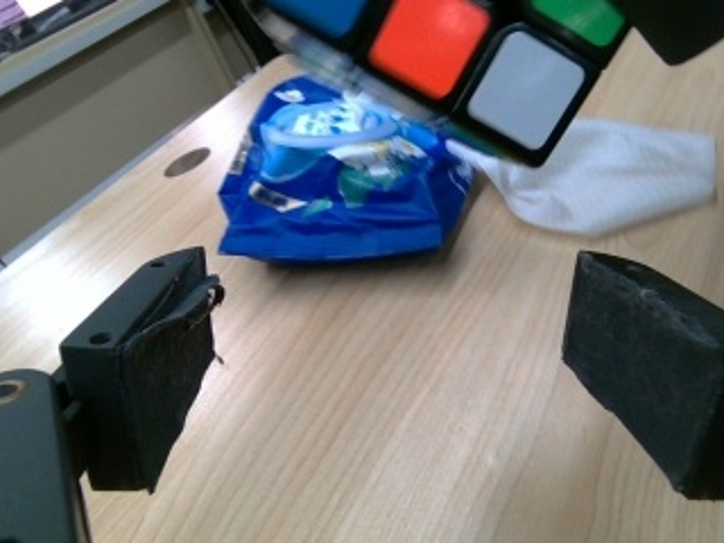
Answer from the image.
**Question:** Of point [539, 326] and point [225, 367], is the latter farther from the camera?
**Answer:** Yes.

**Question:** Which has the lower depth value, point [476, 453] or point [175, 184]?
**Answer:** Point [476, 453].

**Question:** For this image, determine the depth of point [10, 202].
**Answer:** Roughly 1.308 metres.

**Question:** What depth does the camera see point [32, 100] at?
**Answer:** Roughly 1.328 metres.

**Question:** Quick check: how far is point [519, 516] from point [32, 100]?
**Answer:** Roughly 1.628 metres.

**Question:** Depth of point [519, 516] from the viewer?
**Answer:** Roughly 0.146 metres.

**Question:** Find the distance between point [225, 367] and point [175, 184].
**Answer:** Roughly 0.252 metres.

